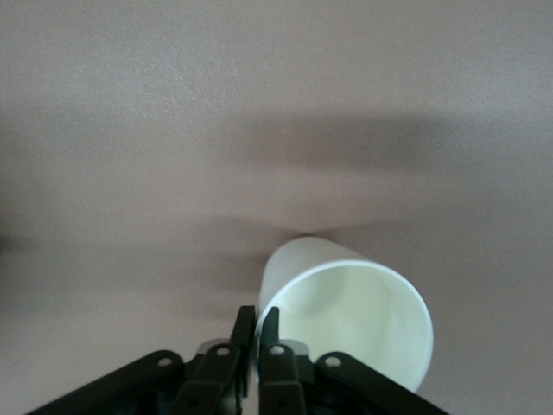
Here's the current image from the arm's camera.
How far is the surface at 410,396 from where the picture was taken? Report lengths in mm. Roughly 94 mm.
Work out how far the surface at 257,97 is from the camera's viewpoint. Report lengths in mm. 196 mm from the camera.
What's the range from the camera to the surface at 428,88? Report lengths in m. Around 0.20 m.
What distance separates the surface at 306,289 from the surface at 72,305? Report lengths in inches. That's roughly 7 in.
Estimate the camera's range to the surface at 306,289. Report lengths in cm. I'd estimate 23 cm.
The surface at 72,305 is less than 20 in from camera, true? yep
